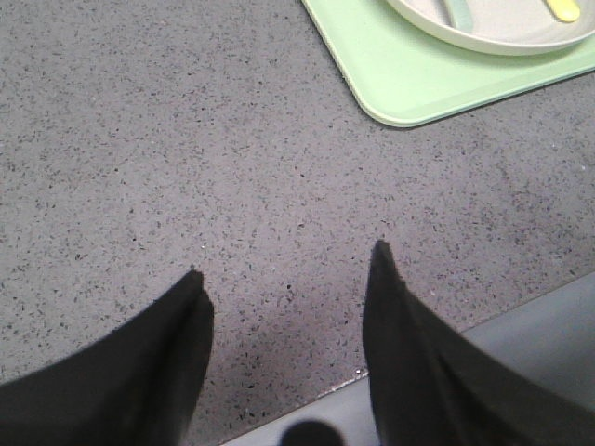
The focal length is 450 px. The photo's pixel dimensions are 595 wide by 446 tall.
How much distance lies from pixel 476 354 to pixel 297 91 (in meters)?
0.290

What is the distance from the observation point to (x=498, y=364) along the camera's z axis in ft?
0.260

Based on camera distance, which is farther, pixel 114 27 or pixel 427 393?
pixel 114 27

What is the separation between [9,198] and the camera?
0.291 metres

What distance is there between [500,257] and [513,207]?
41 millimetres

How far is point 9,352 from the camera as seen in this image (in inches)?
9.86

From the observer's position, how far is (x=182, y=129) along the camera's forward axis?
324 mm

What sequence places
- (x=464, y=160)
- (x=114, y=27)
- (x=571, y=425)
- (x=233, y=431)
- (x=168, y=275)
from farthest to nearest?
1. (x=114, y=27)
2. (x=464, y=160)
3. (x=168, y=275)
4. (x=233, y=431)
5. (x=571, y=425)

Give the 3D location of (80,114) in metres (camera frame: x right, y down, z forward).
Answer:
(-0.153, -0.062, 0.324)

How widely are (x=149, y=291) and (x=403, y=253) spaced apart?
0.159 m

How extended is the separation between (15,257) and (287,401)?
18.1 cm

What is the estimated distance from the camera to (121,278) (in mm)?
274

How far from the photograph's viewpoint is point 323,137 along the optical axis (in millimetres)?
331

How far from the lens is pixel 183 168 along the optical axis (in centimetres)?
31.0

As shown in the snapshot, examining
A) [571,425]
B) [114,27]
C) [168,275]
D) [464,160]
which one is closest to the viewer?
[571,425]

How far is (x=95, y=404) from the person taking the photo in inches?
2.49

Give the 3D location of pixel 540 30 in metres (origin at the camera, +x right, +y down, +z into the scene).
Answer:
(0.207, -0.147, 0.393)

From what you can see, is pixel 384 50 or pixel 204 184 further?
pixel 384 50

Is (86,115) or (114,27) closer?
(86,115)

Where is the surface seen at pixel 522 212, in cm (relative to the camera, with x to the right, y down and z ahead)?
(15.3, 0.7, 31.5)

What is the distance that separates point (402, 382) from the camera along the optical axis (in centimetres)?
9.7

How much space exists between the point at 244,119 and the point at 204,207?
0.076m

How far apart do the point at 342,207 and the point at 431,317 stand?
21.1cm
